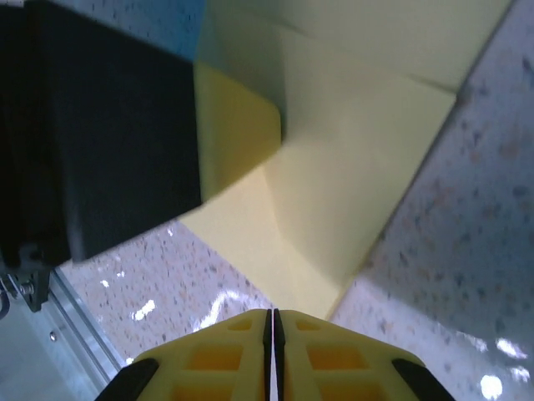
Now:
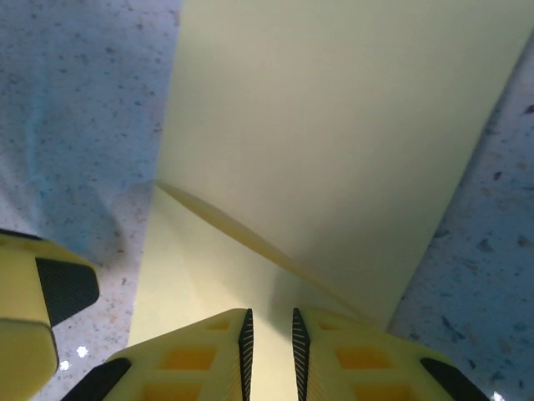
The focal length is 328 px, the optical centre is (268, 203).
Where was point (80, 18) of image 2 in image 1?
out of view
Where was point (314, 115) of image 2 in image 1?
out of view
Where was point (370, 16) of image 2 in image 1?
out of view
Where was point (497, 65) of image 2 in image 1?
out of view
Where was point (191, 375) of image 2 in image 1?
on the gripper
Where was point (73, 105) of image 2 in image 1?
out of view
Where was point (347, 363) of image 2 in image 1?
on the gripper
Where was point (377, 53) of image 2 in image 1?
out of view
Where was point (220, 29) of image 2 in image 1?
out of view
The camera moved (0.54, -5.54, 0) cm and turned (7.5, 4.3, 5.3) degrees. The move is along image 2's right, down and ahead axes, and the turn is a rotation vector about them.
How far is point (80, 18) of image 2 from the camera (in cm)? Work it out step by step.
Match in image 1: out of view, so can't triangulate
Depth ≈ 13.4 cm
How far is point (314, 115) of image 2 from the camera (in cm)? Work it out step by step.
Match in image 1: out of view, so can't triangulate
Depth ≈ 8.9 cm
